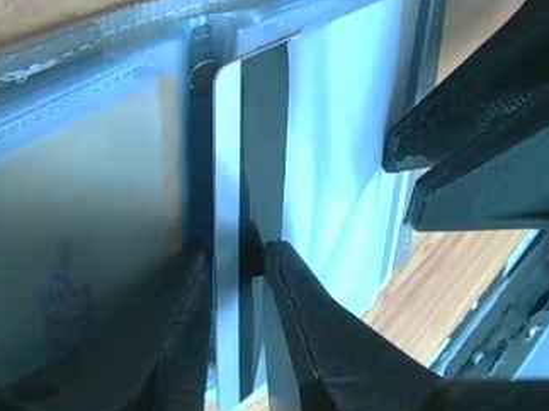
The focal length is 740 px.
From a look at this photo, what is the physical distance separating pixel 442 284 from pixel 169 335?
0.204 metres

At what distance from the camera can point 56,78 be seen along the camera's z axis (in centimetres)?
10.5

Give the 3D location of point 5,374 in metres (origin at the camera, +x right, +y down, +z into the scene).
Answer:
(-0.041, 0.025, 0.110)

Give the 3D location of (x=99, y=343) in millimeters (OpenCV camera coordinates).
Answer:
(-22, 17, 90)

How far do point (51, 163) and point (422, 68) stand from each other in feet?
0.359

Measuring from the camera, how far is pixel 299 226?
16.3 cm

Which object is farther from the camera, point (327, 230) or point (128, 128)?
point (327, 230)

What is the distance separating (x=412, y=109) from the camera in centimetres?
17.2

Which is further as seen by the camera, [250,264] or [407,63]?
[407,63]

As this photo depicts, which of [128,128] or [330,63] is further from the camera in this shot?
[330,63]

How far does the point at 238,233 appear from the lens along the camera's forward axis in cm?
14.5

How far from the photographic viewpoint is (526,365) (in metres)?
0.446

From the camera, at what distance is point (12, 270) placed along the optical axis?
0.106 metres

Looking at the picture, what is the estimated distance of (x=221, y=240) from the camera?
0.460ft

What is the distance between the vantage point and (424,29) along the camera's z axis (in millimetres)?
178

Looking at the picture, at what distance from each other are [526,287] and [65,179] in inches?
12.51

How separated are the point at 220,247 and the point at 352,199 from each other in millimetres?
47

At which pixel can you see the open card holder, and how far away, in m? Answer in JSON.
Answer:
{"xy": [48, 185], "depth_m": 0.106}
